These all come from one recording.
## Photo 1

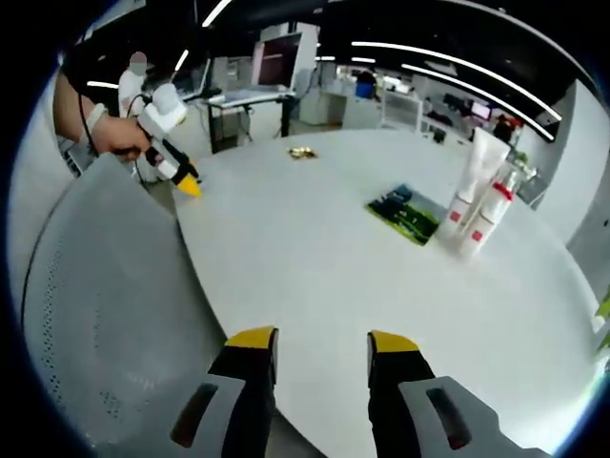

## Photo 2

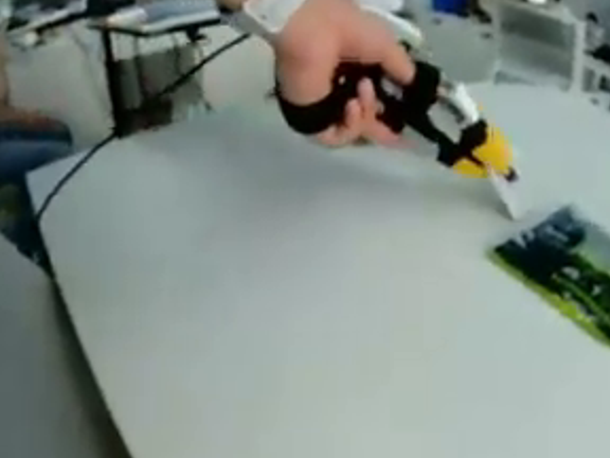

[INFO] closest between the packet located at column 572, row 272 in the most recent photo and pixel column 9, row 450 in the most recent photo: pixel column 9, row 450 in the most recent photo
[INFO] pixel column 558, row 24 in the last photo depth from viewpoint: 151.2 centimetres
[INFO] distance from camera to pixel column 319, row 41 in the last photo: 25.5 centimetres
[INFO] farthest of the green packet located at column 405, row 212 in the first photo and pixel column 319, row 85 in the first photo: pixel column 319, row 85 in the first photo
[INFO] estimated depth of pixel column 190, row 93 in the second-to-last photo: 86.2 centimetres
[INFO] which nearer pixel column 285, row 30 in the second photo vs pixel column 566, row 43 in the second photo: pixel column 285, row 30 in the second photo
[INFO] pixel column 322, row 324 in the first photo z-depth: 17.8 centimetres
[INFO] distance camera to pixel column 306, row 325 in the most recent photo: 23.8 centimetres
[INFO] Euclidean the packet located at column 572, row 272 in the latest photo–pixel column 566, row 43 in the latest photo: 174.7 centimetres
